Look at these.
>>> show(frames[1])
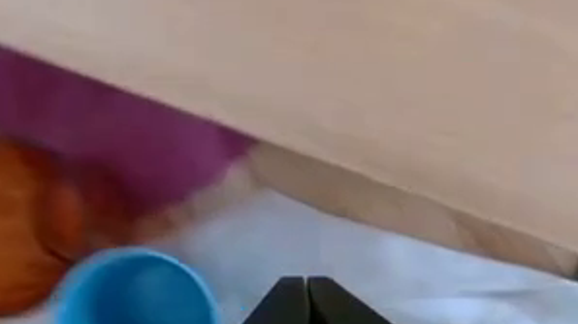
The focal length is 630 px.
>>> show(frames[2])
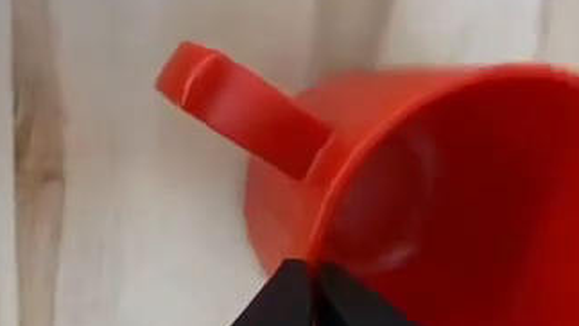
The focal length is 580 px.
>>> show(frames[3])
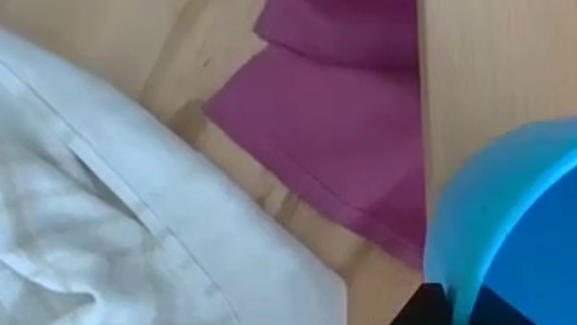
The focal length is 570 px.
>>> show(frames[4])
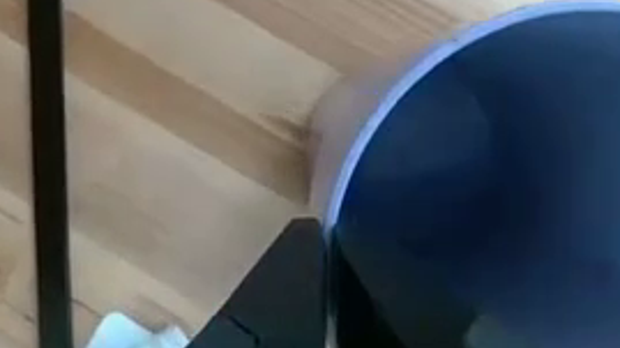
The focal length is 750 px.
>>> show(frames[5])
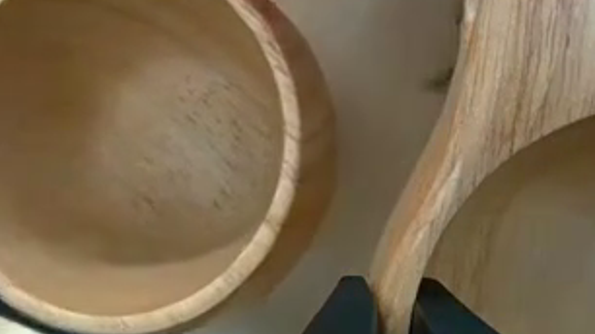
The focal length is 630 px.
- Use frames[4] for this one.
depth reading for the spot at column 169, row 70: 236 mm.
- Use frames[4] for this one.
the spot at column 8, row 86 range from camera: 236 mm.
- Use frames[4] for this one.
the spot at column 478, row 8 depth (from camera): 235 mm.
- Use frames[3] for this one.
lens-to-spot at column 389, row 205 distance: 324 mm.
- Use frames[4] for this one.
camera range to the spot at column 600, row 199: 157 mm.
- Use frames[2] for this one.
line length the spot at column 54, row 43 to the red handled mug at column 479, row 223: 139 mm.
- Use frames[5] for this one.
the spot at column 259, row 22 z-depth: 136 mm.
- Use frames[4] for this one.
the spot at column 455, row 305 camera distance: 80 mm.
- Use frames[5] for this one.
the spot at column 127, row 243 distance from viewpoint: 185 mm.
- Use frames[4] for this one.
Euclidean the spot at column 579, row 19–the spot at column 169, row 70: 148 mm.
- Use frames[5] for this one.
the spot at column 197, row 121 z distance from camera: 190 mm.
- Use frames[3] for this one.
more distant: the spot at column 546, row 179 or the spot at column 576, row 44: The spot at column 576, row 44.
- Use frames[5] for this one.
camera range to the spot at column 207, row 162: 189 mm.
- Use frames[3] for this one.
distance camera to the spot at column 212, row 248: 310 mm.
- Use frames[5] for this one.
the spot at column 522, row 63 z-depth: 94 mm.
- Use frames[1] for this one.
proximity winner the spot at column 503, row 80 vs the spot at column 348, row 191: The spot at column 503, row 80.
